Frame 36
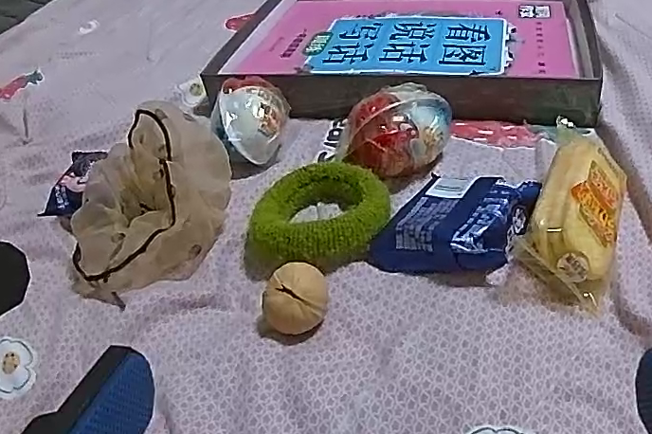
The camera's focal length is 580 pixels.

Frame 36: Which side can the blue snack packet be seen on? Right.
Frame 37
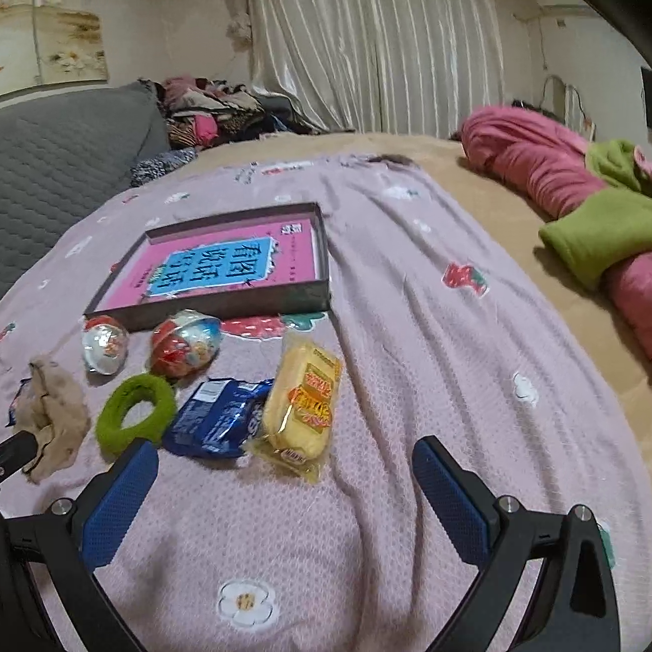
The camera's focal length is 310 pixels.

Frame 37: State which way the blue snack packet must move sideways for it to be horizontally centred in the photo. Right.
